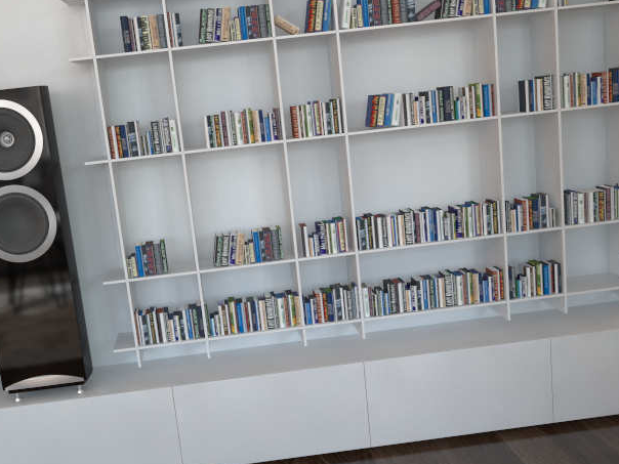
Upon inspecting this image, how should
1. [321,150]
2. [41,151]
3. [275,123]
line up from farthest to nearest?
[321,150] → [275,123] → [41,151]

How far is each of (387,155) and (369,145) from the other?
8cm

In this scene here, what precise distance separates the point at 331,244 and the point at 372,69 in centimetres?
64

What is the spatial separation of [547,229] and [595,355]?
460 mm

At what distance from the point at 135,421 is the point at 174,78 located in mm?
1125

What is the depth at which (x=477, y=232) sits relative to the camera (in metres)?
3.14

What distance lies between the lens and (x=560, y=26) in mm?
3290

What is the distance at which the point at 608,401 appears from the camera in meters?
3.14

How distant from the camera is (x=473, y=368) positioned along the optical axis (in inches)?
121

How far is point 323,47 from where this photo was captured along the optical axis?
320 centimetres

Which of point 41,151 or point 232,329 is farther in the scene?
point 232,329

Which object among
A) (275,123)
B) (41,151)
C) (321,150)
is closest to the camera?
(41,151)

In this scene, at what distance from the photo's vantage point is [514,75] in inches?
130

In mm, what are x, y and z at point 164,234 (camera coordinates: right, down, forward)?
(-517, 8, 3221)

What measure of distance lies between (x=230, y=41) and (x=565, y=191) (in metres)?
1.27

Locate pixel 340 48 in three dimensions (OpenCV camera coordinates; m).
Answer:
(0.11, -0.63, 3.21)

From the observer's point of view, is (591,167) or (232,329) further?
(591,167)

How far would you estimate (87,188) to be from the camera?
3.16 m

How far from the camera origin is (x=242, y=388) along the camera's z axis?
9.74ft

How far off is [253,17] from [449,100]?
0.70 metres

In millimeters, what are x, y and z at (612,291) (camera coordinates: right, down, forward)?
(1132, 225, 3434)

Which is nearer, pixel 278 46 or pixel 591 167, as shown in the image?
pixel 278 46

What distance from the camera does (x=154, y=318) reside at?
9.99 feet
